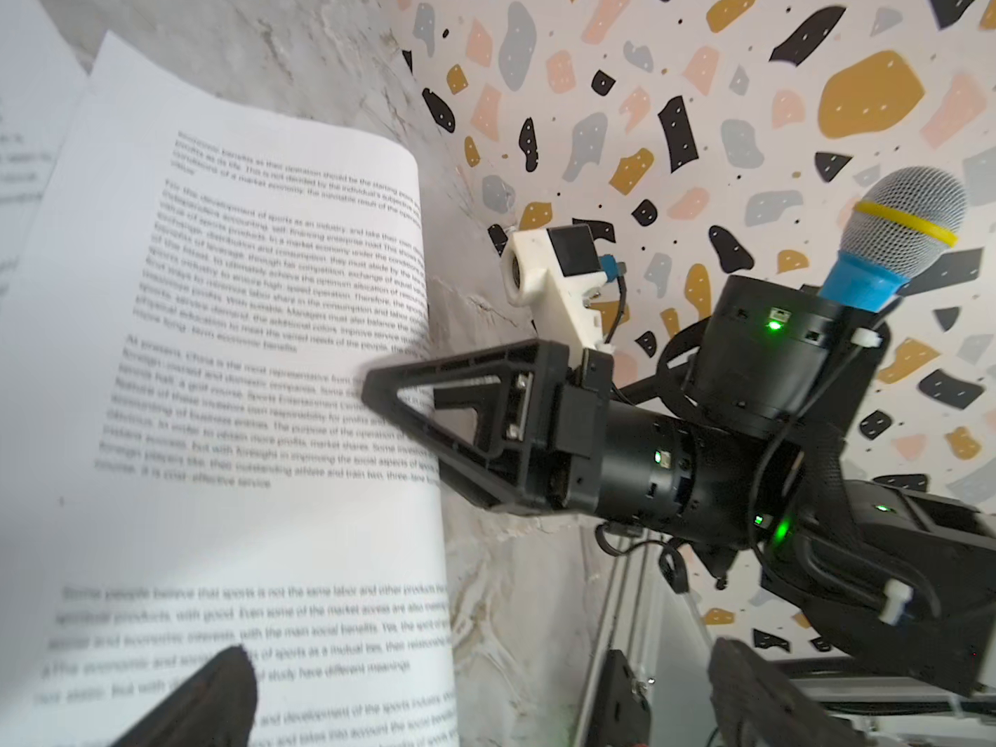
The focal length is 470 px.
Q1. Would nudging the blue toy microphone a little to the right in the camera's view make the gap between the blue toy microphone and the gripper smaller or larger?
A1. larger

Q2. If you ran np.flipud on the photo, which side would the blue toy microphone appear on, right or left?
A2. right

